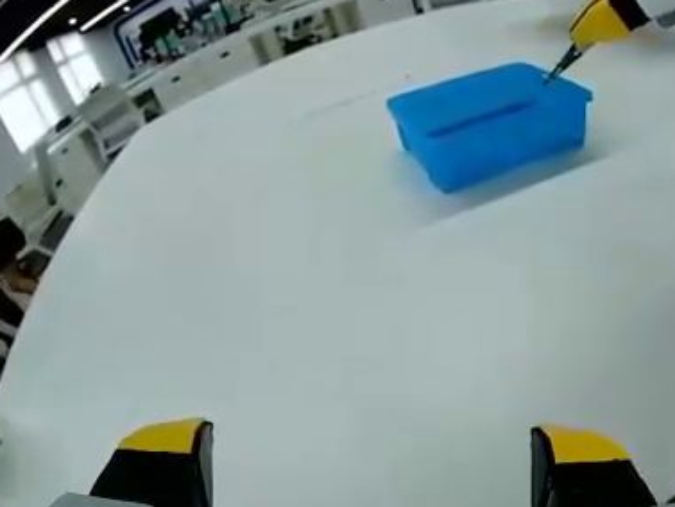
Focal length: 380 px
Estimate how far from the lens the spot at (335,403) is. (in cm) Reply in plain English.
About 20.2 cm.
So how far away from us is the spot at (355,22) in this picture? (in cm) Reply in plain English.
That's 240.7 cm.
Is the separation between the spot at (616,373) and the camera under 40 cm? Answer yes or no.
Yes.
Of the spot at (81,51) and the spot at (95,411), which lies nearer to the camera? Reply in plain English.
The spot at (95,411), it seems.
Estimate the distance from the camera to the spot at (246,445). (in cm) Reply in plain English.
Roughly 19.9 cm from the viewpoint.
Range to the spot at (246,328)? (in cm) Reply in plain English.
I'd say 26.7 cm.
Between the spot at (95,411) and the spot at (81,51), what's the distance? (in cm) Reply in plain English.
Close to 632.8 cm.
